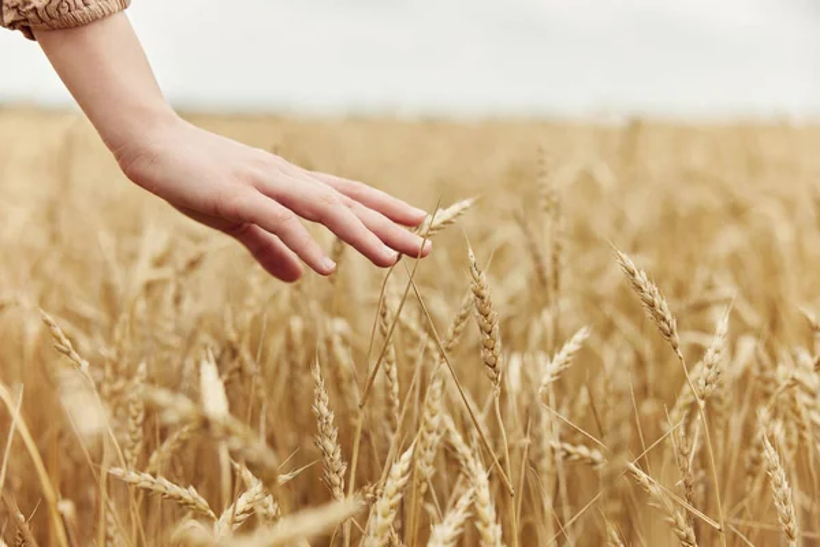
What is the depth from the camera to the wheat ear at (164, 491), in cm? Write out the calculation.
Opposite edges: (108, 470), (216, 516)
Real size across the line of sight ≈ 6.0 cm
Size in the image = √((216 - 108)² + (516 - 470)²) = 117 px
Focal length ≈ 1860 px
Distance from the camera = focal length × real size / size in the image = 1860 × 6.0 / 117 = 95.4 cm
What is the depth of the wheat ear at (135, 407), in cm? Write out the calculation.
Opposite edges: (139, 363), (131, 466)
Real size across the line of sight ≈ 5.8 cm
Size in the image = √((139 - 131)² + (466 - 363)²) = 103 px
Distance from the camera = focal length × real size / size in the image = 1860 × 5.8 / 103 = 104.7 cm
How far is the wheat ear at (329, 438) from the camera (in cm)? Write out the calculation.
Opposite edges: (312, 366), (342, 498)
Real size across the line of sight ≈ 7.0 cm
Size in the image = √((342 - 312)² + (498 - 366)²) = 135 px
Distance from the camera = focal length × real size / size in the image = 1860 × 7.0 / 135 = 96.4 cm
